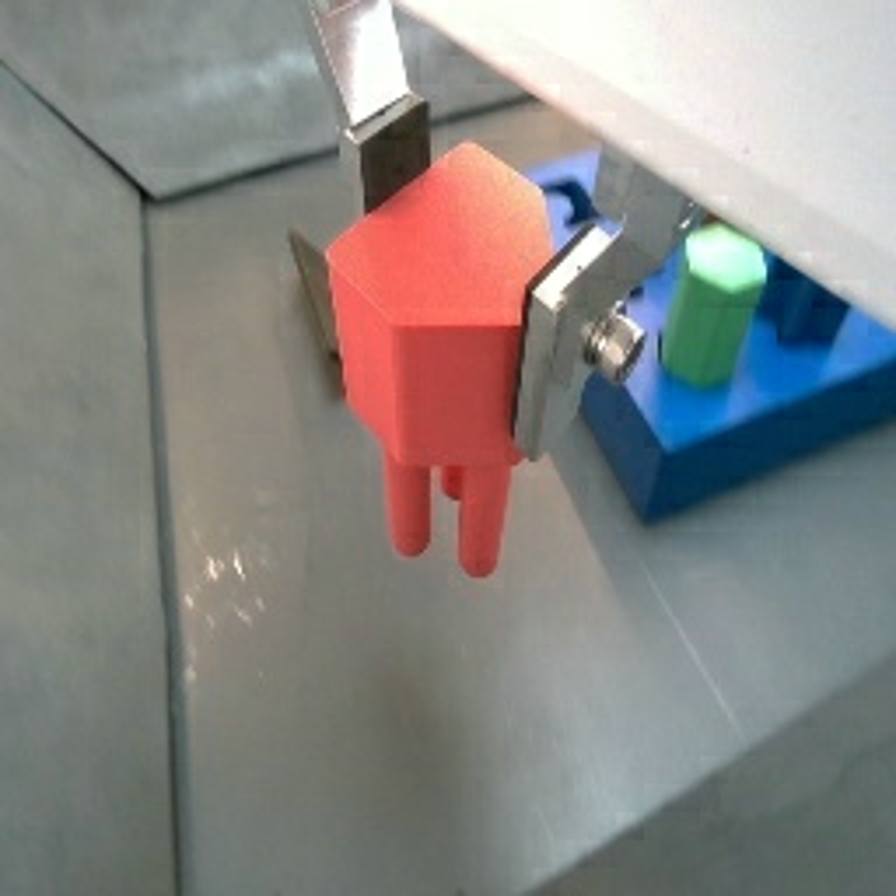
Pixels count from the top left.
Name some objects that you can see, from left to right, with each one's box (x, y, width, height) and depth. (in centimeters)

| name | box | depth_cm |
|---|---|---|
| blue plastic base | [528, 154, 368, 368] | 27.9 |
| green hexagonal peg | [662, 224, 104, 164] | 26.5 |

